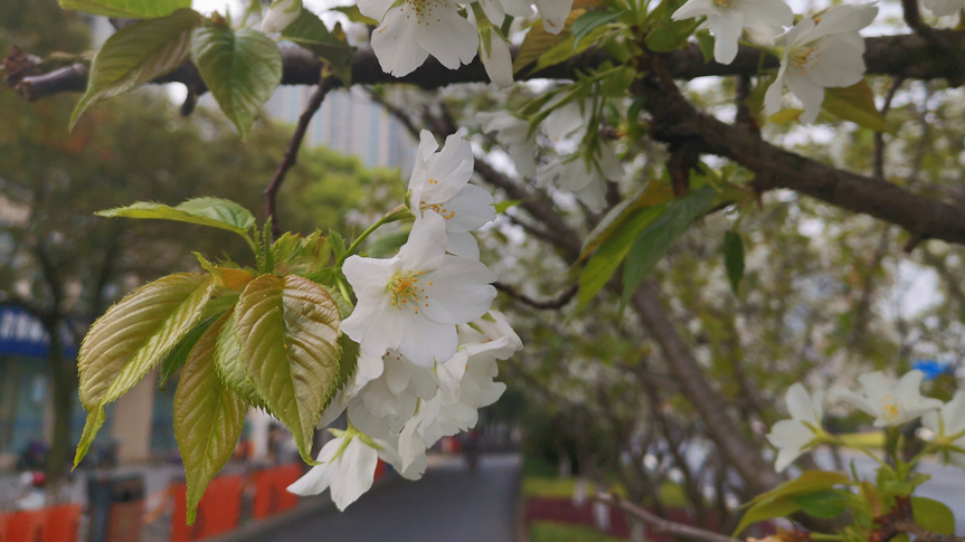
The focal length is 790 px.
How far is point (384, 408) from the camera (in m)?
0.259
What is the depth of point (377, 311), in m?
0.244
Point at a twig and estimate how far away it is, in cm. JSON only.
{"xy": [672, 524], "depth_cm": 53.7}
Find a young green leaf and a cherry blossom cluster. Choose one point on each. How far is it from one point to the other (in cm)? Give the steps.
Young green leaf: at (206, 418), depth ≈ 24.3 cm
Cherry blossom cluster: at (417, 332), depth ≈ 25.0 cm
Offset in the image plane ≈ 6.9 cm
Depth offset = 25.0 - 24.3 = 0.7 cm
Total distance = √(offset in the image plane² + depth offset²) = √(6.9² + 0.7²) = 6.9 cm
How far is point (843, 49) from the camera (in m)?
0.363
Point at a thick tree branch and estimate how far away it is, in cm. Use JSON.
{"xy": [686, 60], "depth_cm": 42.4}
